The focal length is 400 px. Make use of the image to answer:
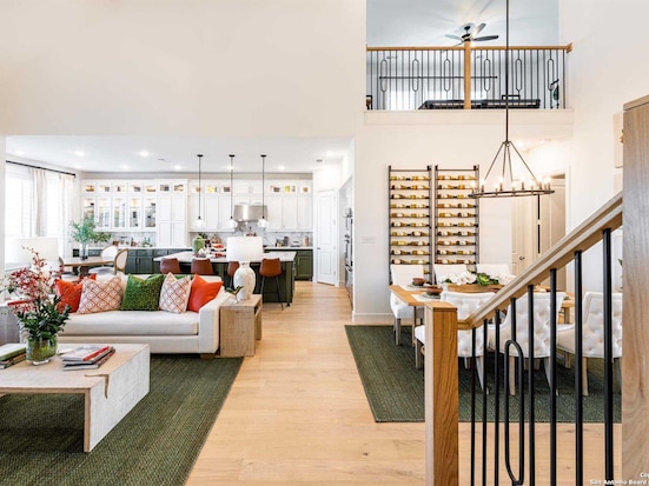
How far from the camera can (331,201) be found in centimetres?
914

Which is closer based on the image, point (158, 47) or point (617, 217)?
point (617, 217)

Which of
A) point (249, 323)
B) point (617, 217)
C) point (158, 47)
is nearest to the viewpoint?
point (617, 217)

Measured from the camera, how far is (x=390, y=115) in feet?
18.8

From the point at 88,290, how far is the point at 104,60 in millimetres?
3449

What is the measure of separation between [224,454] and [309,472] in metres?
0.52

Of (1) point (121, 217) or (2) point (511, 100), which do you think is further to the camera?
(1) point (121, 217)

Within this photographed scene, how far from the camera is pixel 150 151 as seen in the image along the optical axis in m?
6.99

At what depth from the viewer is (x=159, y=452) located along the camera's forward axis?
2.29m

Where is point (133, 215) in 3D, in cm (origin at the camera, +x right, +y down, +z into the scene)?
(-465, -66, 952)

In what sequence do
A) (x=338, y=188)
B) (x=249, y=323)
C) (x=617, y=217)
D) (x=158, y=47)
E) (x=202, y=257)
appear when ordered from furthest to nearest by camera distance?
1. (x=338, y=188)
2. (x=202, y=257)
3. (x=158, y=47)
4. (x=249, y=323)
5. (x=617, y=217)

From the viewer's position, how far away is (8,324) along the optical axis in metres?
3.90

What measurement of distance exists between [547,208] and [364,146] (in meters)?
3.16

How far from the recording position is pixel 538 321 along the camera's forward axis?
309 cm

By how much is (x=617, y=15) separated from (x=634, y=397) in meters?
5.59

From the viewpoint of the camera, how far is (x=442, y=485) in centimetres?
161

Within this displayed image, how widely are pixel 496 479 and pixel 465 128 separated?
5164 mm

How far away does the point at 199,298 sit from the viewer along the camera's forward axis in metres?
4.24

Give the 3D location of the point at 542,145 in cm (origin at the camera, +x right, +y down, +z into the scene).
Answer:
(333, -150, 622)

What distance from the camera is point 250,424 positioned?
2672 millimetres

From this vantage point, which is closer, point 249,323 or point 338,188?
point 249,323

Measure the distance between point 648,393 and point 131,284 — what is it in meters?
4.53

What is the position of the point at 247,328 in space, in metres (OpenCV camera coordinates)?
(-0.79, 0.88, 4.06)
